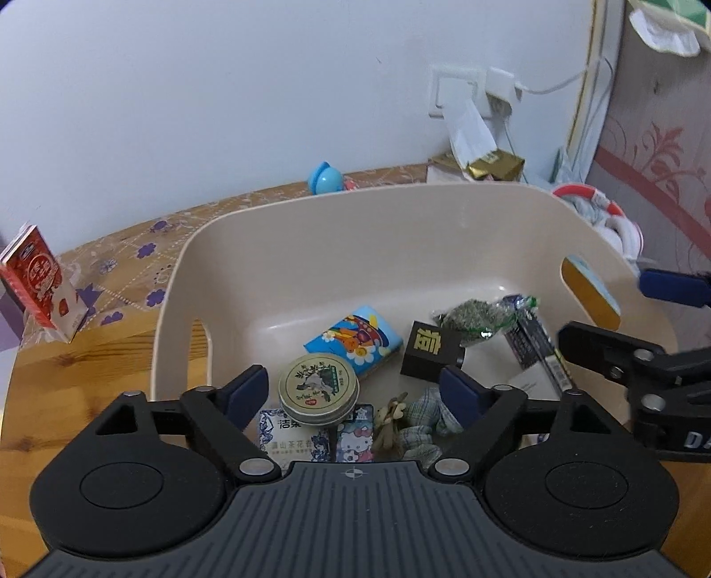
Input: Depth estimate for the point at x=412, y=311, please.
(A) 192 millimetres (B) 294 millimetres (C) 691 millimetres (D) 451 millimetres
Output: B
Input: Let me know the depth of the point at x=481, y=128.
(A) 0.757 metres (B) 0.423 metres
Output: B
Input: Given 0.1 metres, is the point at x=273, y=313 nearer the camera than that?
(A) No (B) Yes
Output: A
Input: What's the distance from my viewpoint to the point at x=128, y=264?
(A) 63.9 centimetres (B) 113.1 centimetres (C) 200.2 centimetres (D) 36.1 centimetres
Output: D
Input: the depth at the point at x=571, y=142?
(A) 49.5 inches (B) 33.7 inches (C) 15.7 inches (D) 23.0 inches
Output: D
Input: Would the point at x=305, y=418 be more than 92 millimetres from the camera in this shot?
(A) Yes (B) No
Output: A
